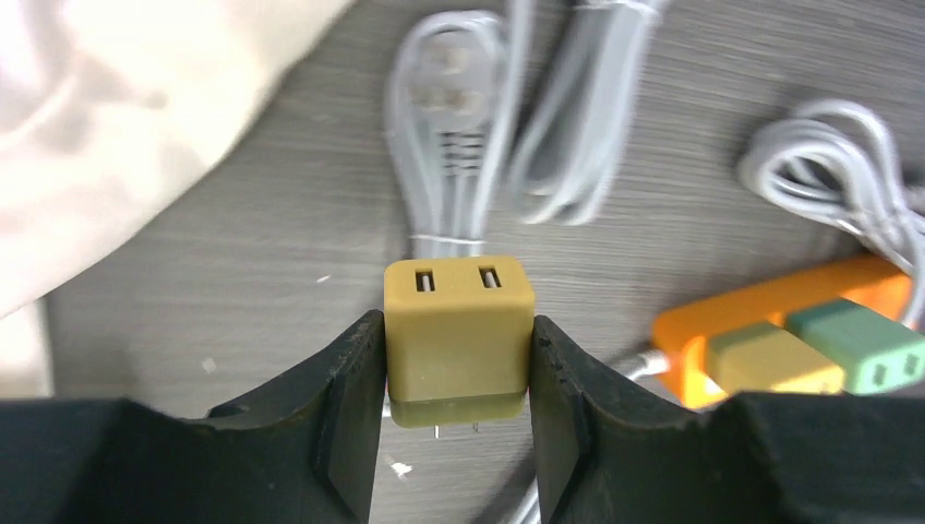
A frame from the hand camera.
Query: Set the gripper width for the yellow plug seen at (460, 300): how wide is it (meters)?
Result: 0.038
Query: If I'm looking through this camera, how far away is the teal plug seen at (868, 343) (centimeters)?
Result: 22.1
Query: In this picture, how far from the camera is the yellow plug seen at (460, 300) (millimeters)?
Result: 120
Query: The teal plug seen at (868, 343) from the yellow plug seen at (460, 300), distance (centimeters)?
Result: 22.0
